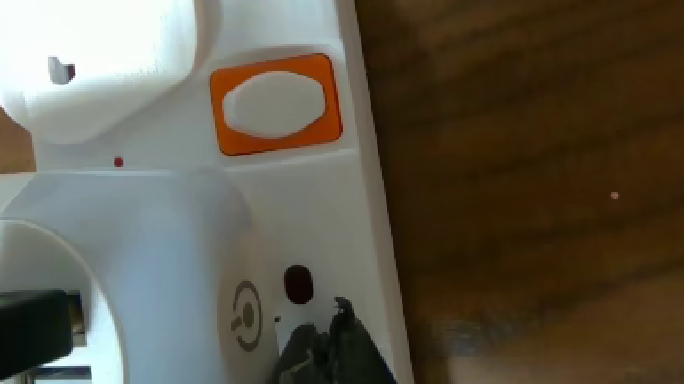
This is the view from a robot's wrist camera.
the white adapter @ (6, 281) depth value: 2.9 inches.
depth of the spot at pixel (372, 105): 4.7 inches.
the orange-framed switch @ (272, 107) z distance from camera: 3.9 inches.
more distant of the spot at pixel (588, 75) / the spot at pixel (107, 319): The spot at pixel (588, 75).
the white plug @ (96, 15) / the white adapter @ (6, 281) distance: 2.0 inches.
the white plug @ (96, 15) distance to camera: 4.0 inches.
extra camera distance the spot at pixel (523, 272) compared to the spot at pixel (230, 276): 1.4 inches.
